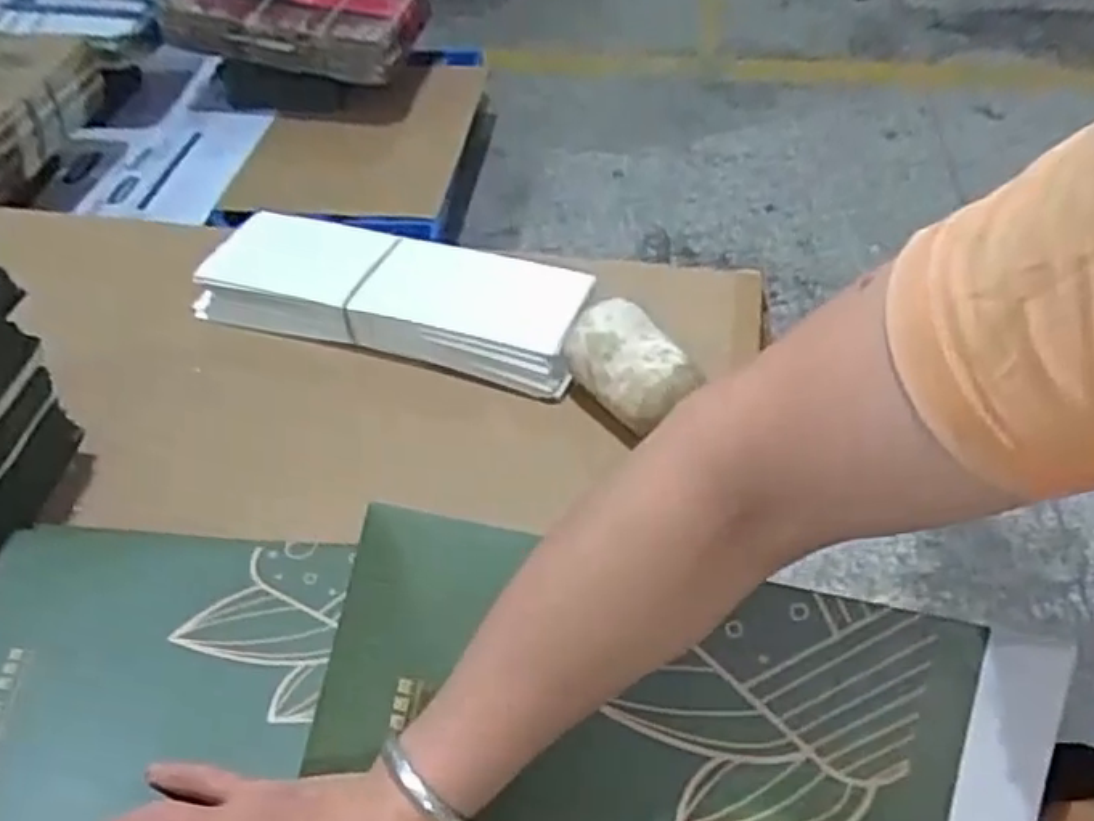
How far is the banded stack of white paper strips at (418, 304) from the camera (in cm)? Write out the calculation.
Edge pixels: (192, 275), (567, 364)
True size: about 28.5 cm
Size in the image = sqrt((567 - 192)^2 + (364 - 275)^2) = 385 px
Focal length: about 920 px
Distance from the camera = focal length * true size / size in the image = 920 * 28.5 / 385 = 68.1 cm
